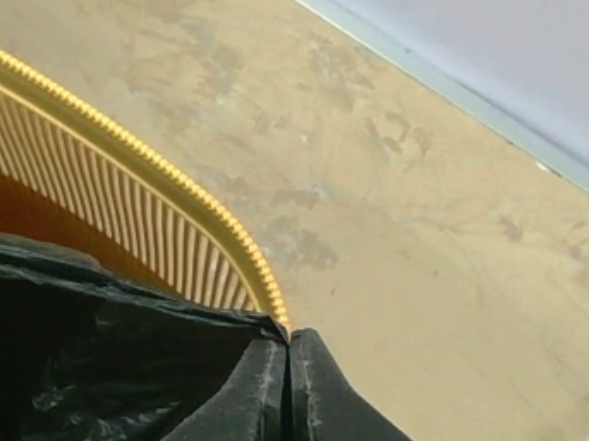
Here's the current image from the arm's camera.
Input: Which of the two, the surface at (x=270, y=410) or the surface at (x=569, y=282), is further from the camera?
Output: The surface at (x=569, y=282), by depth.
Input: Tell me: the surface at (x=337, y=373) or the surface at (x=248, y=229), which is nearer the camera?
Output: That's the surface at (x=337, y=373).
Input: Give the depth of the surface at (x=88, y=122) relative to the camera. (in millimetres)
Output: The surface at (x=88, y=122) sits about 270 mm away.
